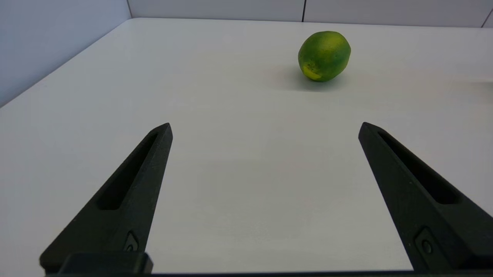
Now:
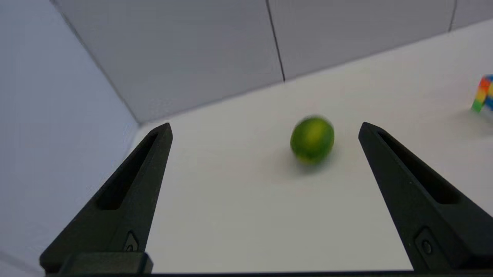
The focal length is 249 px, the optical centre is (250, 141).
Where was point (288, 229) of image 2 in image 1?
[272, 126]
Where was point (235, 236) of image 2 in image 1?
[208, 119]
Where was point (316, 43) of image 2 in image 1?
out of view
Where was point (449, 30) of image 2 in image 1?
[481, 26]
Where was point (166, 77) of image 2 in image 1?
out of view
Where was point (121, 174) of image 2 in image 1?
on the gripper
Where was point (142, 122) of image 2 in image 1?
[137, 16]
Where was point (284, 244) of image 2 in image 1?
[263, 136]
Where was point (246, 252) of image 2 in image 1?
[216, 134]
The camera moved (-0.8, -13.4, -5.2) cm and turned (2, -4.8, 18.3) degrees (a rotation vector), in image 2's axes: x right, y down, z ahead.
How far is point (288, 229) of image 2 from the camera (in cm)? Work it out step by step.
Match in image 1: (272, 126)
Lens distortion: small
With the camera's turn undone = (272, 126) rotated by (-2, 4.8, -18.3) degrees = (288, 125)
Shift in y = 125 - 229 = -104 px
Pixels from centre = 125 - 141 = -16 px
Depth = (focal length * move down - pixels from centre * move ahead) / shift = (249 * (-13.4) - (-16) * (-5.2)) / (-104) = (-3336.6 - 83.2) / (-104) = -3419.8 / (-104) = 32.9 cm
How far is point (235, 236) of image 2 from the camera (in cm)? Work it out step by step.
Match in image 1: (208, 119)
Lens distortion: small
With the camera's turn undone = (208, 119) rotated by (-2, 4.8, -18.3) degrees = (226, 139)
Shift in y = 139 - 236 = -97 px
Pixels from centre = 139 - 141 = -2 px
Depth = (focal length * move down - pixels from centre * move ahead) / shift = (249 * (-13.4) - (-2) * (-5.2)) / (-97) = (-3336.6 - 10.4) / (-97) = -3347 / (-97) = 34.5 cm
